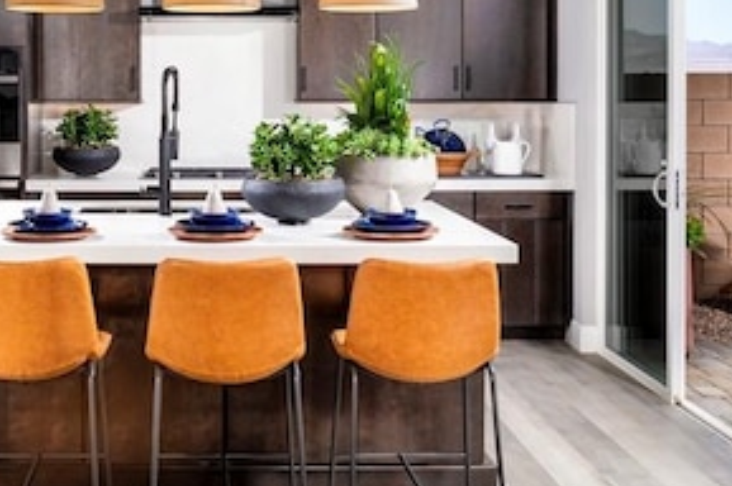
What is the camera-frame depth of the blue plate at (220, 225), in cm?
367.5
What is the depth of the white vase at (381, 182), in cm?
396.9
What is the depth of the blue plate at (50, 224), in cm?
370.1
